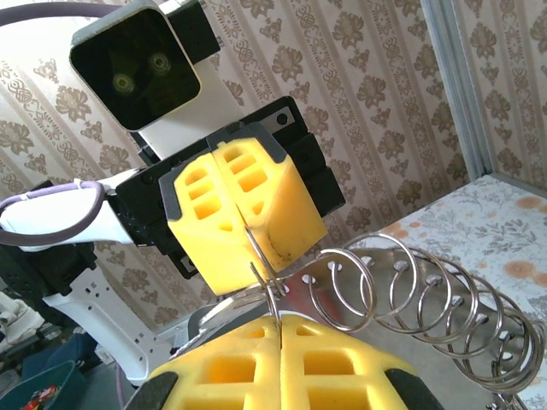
Which of the point at column 502, row 240 and the point at column 13, row 315 is at the greater distance from the camera? Use a full sentence. Answer: Comparing how far the point at column 502, row 240 and the point at column 13, row 315 are from the camera, the farther is the point at column 13, row 315.
Is the point at column 267, row 59 less than 200 cm from the camera? (Y/N) Answer: Y
Which is closer to where the photo was taken from, the point at column 495, row 24 or the point at column 81, row 199? Use a full sentence. Answer: Of the point at column 495, row 24 and the point at column 81, row 199, the camera is closer to the point at column 81, row 199.
